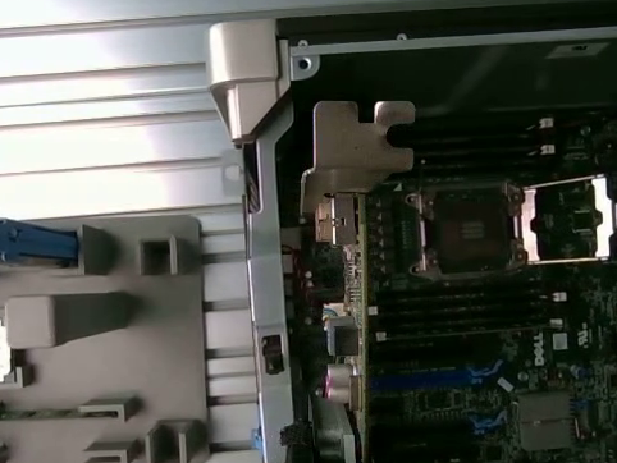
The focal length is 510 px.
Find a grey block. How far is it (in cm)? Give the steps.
Pixel: (58, 320)
Edges: (67, 295), (69, 341)
Size in the image = √((69 − 67)² + (341 − 295)²) = 46 px
Actual size ≈ 2.7 cm
Depth = focal length × actual size ÷ size in the image = 510 × 2.7 ÷ 46 = 29.9 cm
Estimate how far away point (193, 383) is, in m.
0.42
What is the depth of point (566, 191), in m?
0.41
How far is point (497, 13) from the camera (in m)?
0.26
